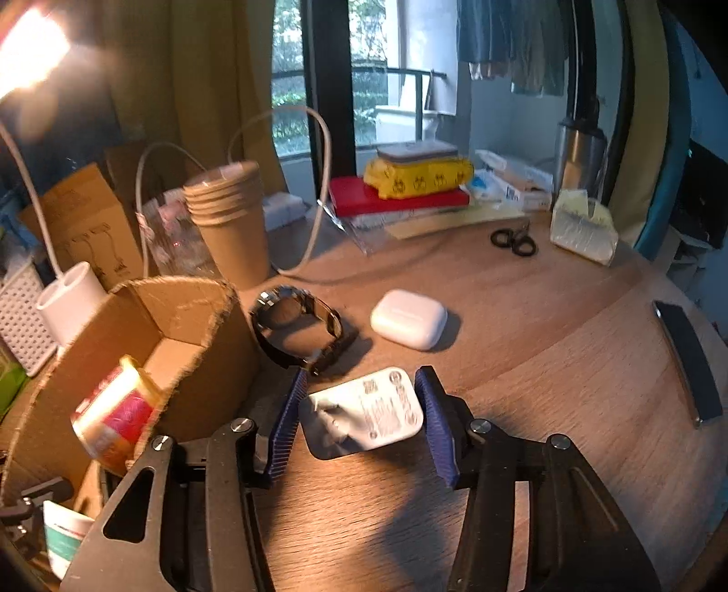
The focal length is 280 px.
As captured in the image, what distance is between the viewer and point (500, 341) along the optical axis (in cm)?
19.5

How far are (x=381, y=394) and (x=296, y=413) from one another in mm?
33

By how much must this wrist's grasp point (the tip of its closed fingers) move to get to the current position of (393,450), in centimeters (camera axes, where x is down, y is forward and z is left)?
(5.0, 1.3, -1.8)

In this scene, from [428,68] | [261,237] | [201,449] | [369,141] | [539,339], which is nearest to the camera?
[201,449]

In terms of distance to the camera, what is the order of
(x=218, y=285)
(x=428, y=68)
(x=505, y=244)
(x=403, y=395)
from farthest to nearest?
1. (x=428, y=68)
2. (x=505, y=244)
3. (x=218, y=285)
4. (x=403, y=395)

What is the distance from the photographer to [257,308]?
19.2 cm

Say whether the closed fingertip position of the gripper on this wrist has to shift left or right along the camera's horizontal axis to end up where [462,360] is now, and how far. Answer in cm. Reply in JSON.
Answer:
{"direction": "right", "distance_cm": 7.2}

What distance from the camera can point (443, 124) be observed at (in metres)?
1.74

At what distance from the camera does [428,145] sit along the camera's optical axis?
0.31 meters

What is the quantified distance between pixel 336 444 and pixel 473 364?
0.419ft

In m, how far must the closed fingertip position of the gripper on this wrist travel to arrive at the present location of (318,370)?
0.06

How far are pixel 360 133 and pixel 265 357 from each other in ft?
8.61

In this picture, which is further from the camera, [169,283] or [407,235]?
[407,235]

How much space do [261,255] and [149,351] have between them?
140 millimetres

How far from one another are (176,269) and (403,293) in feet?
0.71

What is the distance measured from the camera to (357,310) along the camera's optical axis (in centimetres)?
23.2

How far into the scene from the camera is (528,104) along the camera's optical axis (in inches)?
57.55

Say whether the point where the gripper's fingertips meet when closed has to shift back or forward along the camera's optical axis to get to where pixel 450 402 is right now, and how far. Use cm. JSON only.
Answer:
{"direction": "back", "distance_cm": 4.0}

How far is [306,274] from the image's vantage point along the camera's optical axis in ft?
0.90

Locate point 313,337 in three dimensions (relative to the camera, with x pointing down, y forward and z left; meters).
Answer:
(0.030, 0.211, 0.036)

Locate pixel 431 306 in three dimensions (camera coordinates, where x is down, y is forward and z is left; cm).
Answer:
(0.6, 19.9, -5.1)

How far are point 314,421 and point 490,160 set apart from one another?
1.509ft

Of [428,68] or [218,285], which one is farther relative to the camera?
[428,68]

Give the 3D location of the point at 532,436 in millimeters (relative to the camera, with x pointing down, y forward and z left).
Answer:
(86, 135, -107)

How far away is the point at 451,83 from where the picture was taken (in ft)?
5.05

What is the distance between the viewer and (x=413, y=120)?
6.077 ft

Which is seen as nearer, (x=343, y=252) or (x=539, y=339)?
(x=539, y=339)
